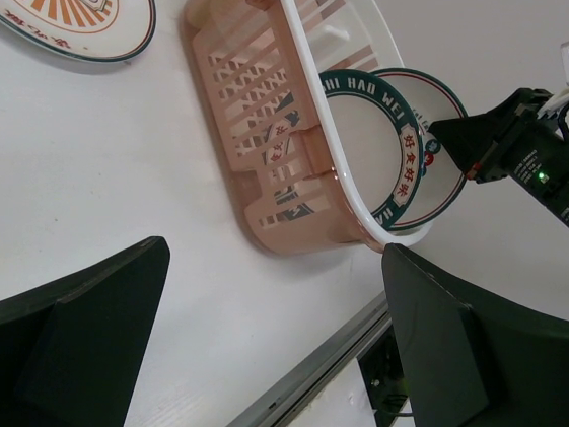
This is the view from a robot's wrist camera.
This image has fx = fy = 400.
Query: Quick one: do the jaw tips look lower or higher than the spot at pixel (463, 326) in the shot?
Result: higher
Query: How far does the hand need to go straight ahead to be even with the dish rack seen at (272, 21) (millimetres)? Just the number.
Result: 296
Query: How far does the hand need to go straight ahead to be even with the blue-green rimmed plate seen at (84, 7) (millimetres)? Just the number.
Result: 302
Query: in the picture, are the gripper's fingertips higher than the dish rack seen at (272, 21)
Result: no
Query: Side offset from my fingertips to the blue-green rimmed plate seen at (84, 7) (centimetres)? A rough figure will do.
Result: 19 to the left
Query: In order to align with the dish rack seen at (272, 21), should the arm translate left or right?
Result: left
